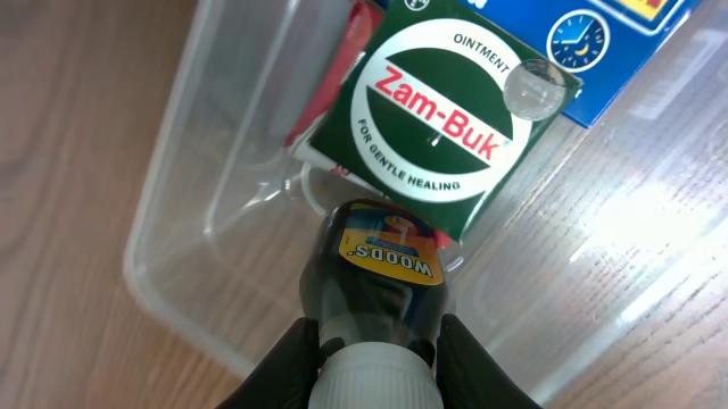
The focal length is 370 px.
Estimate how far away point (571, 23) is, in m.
0.130
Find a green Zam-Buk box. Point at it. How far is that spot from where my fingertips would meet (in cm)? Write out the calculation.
Where the fingertips would meet: pixel (363, 335), depth ≈ 9.5 cm
Green Zam-Buk box: pixel (453, 97), depth ≈ 11.3 cm
Forward = object depth - fingertip depth = 11.3 - 9.5 = 1.8 cm
Right of the fingertips ≈ 2.7 cm
Down from the fingertips ≈ -6.7 cm
Total distance = sqrt(forward^2 + right^2 + down^2) = sqrt(1.8^2 + 2.7^2 + (-6.7)^2) = 7.4 cm
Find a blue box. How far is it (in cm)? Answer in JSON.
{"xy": [600, 35], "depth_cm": 12.9}
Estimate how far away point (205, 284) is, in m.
0.248
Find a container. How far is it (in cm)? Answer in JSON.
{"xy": [587, 260], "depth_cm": 18.6}
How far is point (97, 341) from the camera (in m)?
0.291
